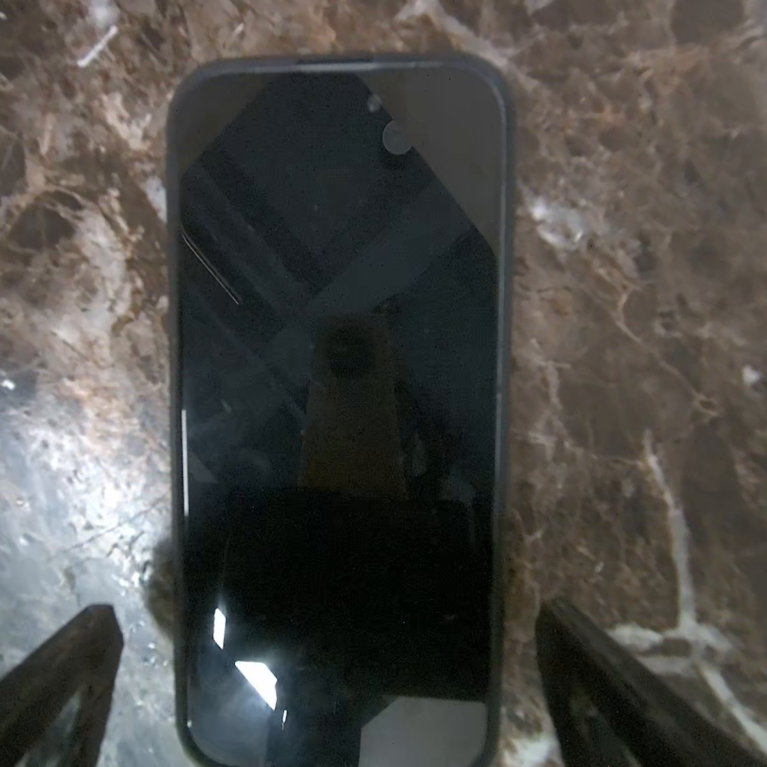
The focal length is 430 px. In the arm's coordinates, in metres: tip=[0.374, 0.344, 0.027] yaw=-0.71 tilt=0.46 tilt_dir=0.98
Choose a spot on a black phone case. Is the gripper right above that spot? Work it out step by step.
Black phone case: at (278, 65)
Spot straight below the gripper: (323, 608)
Gap right in the picture ≈ -0.010 m
Gap up in the picture ≈ 0.118 m
Picture right, in the arm's axes = (cos(yaw), sin(yaw)) = (cos(-0.71), sin(-0.71)) = (0.758, -0.652)
Picture up, in the arm's axes = (-sin(yaw), cos(yaw)) = (0.652, 0.758)
Move = gap right × picture right + gap up × picture up = -0.010 × (0.758, -0.652) + 0.118 × (0.652, 0.758) = (0.069, 0.096) m
Target = tip + move = (0.374, 0.344) + (0.069, 0.096) = (0.443, 0.440) m
Distance to move = √(0.069² + 0.096²) = 0.118 m
Lined up (within 0.02 m)? 0.118 ≥ 0.02, so no
